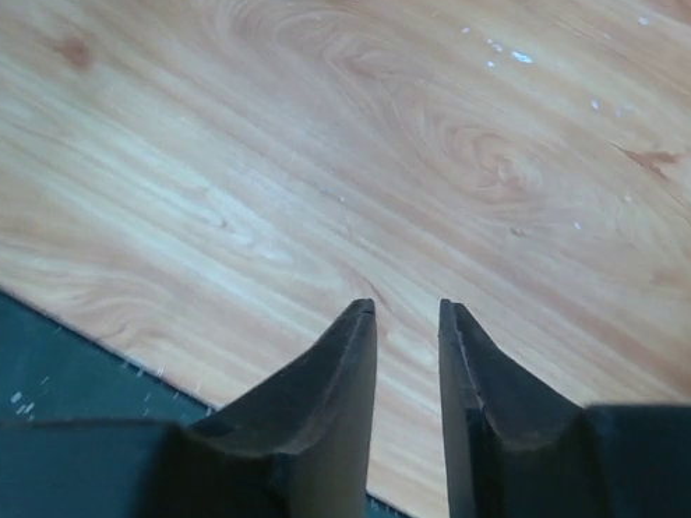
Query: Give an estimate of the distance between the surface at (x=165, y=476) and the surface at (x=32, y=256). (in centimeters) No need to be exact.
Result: My estimate is 30cm.
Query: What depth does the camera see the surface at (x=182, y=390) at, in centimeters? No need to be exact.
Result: About 30cm.
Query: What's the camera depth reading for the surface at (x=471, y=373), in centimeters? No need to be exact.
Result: The surface at (x=471, y=373) sits about 9cm away.
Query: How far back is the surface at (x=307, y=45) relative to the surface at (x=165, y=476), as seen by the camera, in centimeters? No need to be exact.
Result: That's about 23cm.
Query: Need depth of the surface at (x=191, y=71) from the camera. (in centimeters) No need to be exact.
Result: Roughly 27cm.
